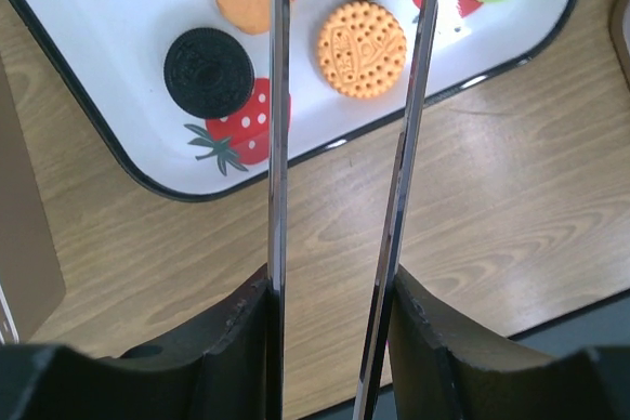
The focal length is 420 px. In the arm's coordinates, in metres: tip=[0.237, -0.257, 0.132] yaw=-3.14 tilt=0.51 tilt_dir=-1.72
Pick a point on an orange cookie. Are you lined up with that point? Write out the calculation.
Orange cookie: pixel (362, 42)
Going straight down, the gripper lands at: (315, 178)
Error right in the picture ≈ 0.026 m
Error up in the picture ≈ 0.078 m
Picture right, in the arm's axes = (cos(yaw), sin(yaw)) = (cos(-3.14), sin(-3.14)) = (-1.000, -0.002)
Picture up, in the arm's axes = (-sin(yaw), cos(yaw)) = (0.002, -1.000)
Move = error right × picture right + error up × picture up = 0.026 × (-1.000, -0.002) + 0.078 × (0.002, -1.000) = (-0.026, -0.078) m
Goal = tip + move = (0.237, -0.257) + (-0.026, -0.078) = (0.211, -0.335) m
Length of the move = √((-0.026)² + (-0.078)²) = 0.082 m
Lined up (within 0.02 m)? 0.082 ≥ 0.02, so no
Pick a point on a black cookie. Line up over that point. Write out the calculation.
Black cookie: pixel (208, 67)
Going straight down, the gripper lands at: (315, 178)
Error right in the picture ≈ -0.055 m
Error up in the picture ≈ 0.067 m
Picture right, in the arm's axes = (cos(yaw), sin(yaw)) = (cos(-3.14), sin(-3.14)) = (-1.000, -0.002)
Picture up, in the arm's axes = (-sin(yaw), cos(yaw)) = (0.002, -1.000)
Move = error right × picture right + error up × picture up = -0.055 × (-1.000, -0.002) + 0.067 × (0.002, -1.000) = (0.055, -0.067) m
Goal = tip + move = (0.237, -0.257) + (0.055, -0.067) = (0.292, -0.324) m
Length of the move = √(0.055² + (-0.067)²) = 0.087 m
Lined up before the move (within 0.02 m)? 0.087 ≥ 0.02, so no
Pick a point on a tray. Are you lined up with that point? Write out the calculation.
Tray: pixel (107, 17)
Going straight down, the gripper lands at: (315, 178)
Error right in the picture ≈ -0.105 m
Error up in the picture ≈ 0.091 m
Picture right, in the arm's axes = (cos(yaw), sin(yaw)) = (cos(-3.14), sin(-3.14)) = (-1.000, -0.002)
Picture up, in the arm's axes = (-sin(yaw), cos(yaw)) = (0.002, -1.000)
Move = error right × picture right + error up × picture up = -0.105 × (-1.000, -0.002) + 0.091 × (0.002, -1.000) = (0.105, -0.091) m
Goal = tip + move = (0.237, -0.257) + (0.105, -0.091) = (0.342, -0.348) m
Length of the move = √(0.105² + (-0.091)²) = 0.139 m
Lined up (within 0.02 m)? 0.139 ≥ 0.02, so no
